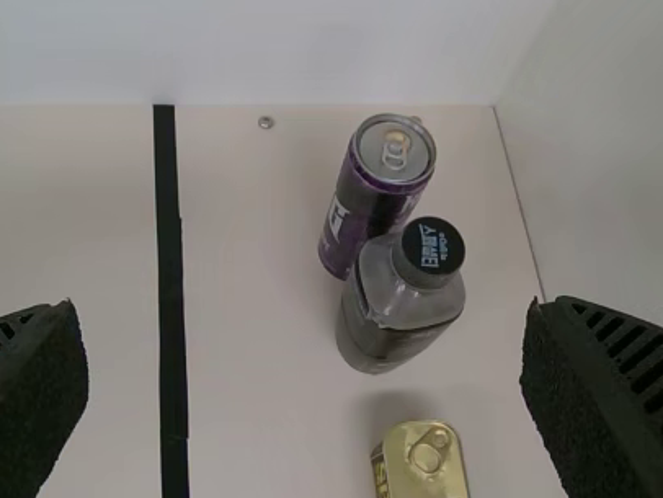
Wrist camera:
Prompt: Compute the depth difference, the spot at pixel column 541, row 245 minus the spot at pixel column 400, row 273. (Unit: inches)
Response: The gap is 7.6 inches.

Prompt: The spot at pixel column 133, row 4 — depth (inches)?
Response: It's roughly 18.8 inches from the lens.

Prompt: Distance of the spot at pixel column 110, row 430 from the lens (inches)?
Response: The spot at pixel column 110, row 430 sits about 17.8 inches away.

Prompt: How far away from the viewer does the spot at pixel column 440, row 436 sit (inches)?
Response: That's 17.2 inches.

